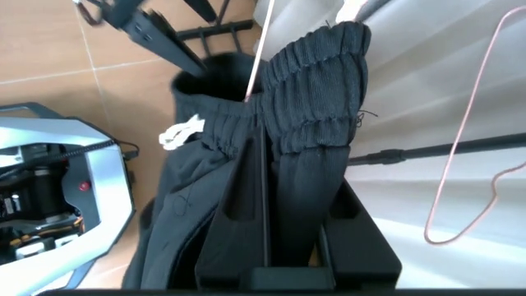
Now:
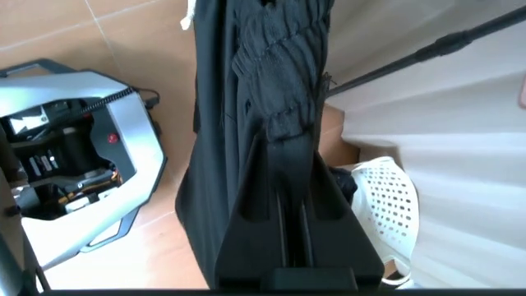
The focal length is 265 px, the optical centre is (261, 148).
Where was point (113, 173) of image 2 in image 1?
[77, 218]
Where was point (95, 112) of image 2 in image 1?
[72, 158]
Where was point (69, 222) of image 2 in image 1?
[17, 269]
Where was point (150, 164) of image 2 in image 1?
[117, 215]
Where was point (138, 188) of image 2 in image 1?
[99, 239]
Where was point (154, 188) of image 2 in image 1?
[116, 240]
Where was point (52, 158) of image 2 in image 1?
[16, 200]
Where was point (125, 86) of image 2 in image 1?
[107, 138]
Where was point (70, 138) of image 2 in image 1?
[41, 180]
